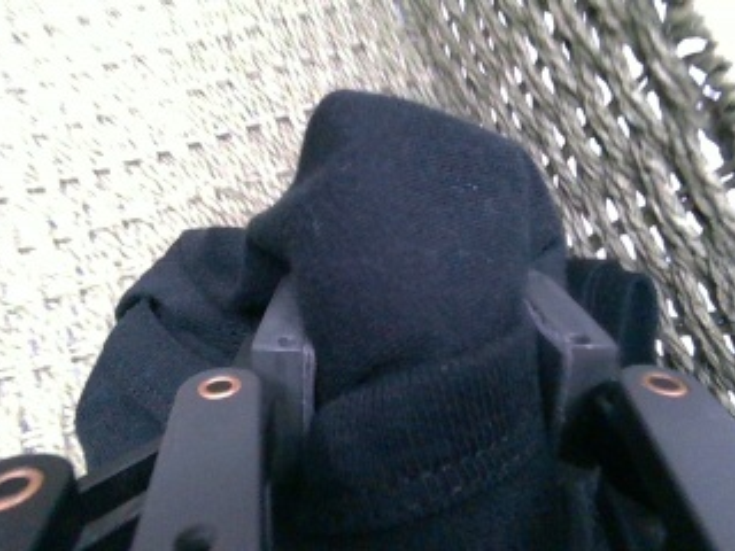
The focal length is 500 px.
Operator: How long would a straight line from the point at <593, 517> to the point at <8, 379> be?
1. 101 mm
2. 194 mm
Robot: 2
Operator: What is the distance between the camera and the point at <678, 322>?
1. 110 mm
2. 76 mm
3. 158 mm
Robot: 1
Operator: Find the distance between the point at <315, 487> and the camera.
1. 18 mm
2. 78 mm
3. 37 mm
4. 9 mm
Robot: 2
